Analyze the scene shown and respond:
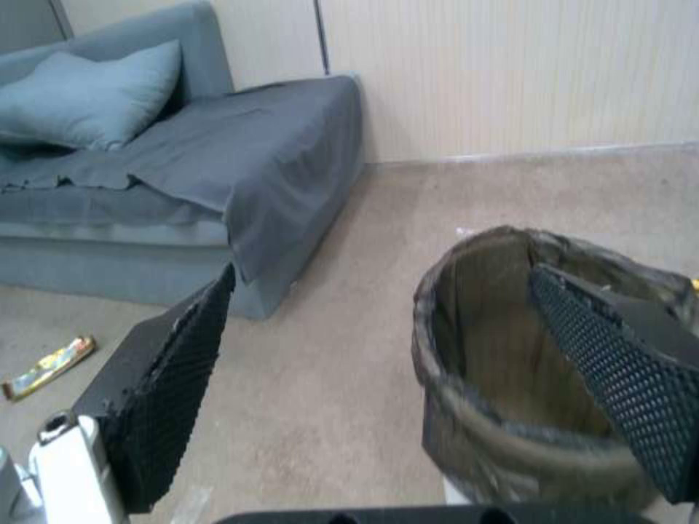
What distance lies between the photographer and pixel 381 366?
0.693 metres

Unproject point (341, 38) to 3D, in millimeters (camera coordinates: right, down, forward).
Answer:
(-29, -609, 1277)

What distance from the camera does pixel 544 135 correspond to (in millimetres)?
1212

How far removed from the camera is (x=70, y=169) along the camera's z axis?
3.206 ft

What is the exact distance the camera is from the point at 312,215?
88.3 cm

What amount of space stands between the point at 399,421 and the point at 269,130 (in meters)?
0.598

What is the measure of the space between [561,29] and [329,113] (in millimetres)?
719

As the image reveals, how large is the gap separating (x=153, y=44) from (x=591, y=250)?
1.574 meters

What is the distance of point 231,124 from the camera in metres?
1.008

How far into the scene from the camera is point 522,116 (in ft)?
3.948

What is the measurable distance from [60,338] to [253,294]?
0.630m

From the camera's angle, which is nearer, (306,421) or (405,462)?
(405,462)

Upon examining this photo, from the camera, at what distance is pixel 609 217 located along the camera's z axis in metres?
0.894

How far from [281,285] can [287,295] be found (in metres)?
0.053

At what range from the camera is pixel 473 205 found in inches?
42.31

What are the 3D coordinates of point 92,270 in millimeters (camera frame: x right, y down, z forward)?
(-761, 9, 1055)

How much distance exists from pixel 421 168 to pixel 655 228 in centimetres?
71.2

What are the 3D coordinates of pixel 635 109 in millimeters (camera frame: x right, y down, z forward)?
(880, -362, 1095)

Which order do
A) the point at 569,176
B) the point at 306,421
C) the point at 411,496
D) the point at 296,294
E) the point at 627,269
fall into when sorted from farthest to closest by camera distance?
1. the point at 569,176
2. the point at 296,294
3. the point at 306,421
4. the point at 411,496
5. the point at 627,269

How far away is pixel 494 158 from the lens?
128.9 cm

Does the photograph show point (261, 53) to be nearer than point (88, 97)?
No

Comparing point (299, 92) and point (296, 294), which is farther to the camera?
point (299, 92)

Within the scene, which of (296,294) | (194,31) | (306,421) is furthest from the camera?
(194,31)
